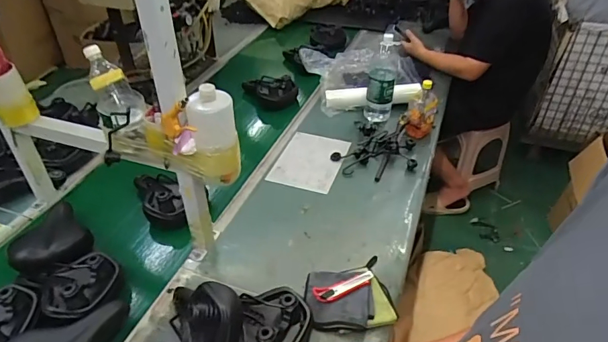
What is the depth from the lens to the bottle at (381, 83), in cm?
155.5
